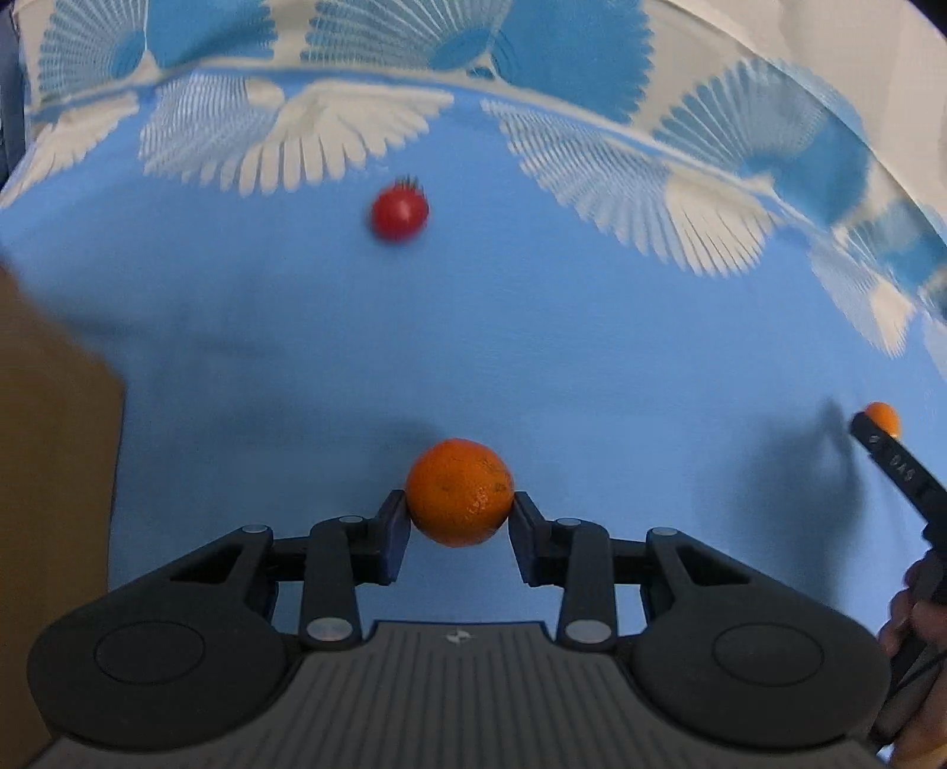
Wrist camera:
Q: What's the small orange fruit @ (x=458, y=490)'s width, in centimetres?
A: Best guess: 3.5 cm.
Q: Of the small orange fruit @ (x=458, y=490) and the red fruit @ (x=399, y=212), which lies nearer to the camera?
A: It looks like the small orange fruit is nearer.
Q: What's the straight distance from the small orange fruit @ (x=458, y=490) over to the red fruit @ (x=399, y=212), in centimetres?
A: That's roughly 15.5 cm.
